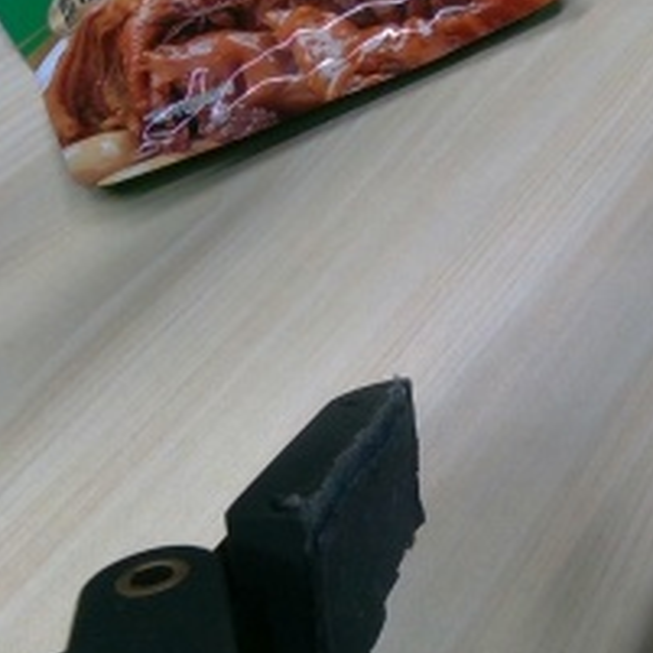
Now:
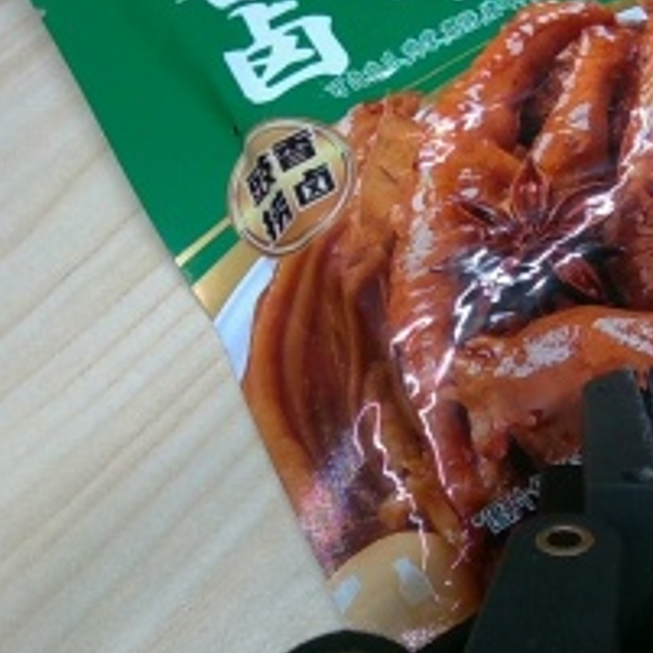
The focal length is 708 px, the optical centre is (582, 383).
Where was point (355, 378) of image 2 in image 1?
[102, 74]
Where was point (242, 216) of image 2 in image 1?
[54, 21]
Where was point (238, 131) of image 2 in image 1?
out of view
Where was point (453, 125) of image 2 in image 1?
out of view
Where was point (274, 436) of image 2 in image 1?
[55, 110]
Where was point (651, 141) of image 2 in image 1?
out of view
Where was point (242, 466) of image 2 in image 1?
[34, 128]
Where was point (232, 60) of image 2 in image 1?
out of view
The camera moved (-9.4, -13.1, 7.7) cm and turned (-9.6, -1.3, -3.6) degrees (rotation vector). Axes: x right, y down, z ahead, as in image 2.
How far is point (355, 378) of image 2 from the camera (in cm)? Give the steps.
Same point in image 1: (102, 74)
Lens distortion: small
Without the rotation = (102, 74) rotated by (9.6, 1.3, 3.6) degrees = (105, -106)
Parallax in y = -106 − 378 = -484 px
Pixels from centre = -106 − 383 = -489 px
Depth = (focal length × move down − pixels from centre × move ahead) ÷ parallax = (708 × (-13.1) − (-489) × 7.7) ÷ (-484) = (-9274.8 − (-3765.3)) ÷ (-484) = -5509.5 ÷ (-484) = 11.4 cm
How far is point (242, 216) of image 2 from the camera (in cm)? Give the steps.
Same point in image 1: (54, 21)
Lens distortion: small
Without the rotation = (54, 21) rotated by (9.6, 1.3, 3.6) degrees = (51, -173)
Parallax in y = -173 − 216 = -389 px
Pixels from centre = -173 − 383 = -556 px
Depth = (focal length × move down − pixels from centre × move ahead) ÷ parallax = (708 × (-13.1) − (-556) × 7.7) ÷ (-389) = (-9274.8 − (-4281.2)) ÷ (-389) = -4993.6 ÷ (-389) = 12.8 cm
